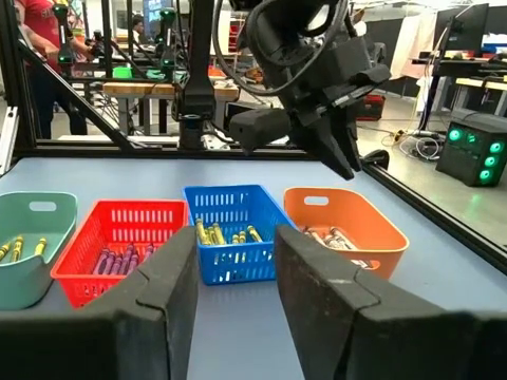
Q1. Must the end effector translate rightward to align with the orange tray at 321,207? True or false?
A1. True

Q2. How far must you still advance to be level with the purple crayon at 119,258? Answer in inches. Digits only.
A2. 9.7

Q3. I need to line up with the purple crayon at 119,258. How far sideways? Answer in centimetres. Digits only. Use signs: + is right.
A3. -10.6

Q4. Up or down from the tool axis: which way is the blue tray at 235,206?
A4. down

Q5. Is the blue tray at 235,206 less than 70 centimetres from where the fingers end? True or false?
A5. True

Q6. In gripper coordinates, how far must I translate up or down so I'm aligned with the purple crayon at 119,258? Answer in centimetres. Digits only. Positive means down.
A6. 15.5

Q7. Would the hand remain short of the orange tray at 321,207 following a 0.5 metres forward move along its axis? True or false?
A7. False

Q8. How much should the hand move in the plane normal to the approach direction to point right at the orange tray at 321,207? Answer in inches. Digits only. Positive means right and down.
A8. [6.0, 5.2]

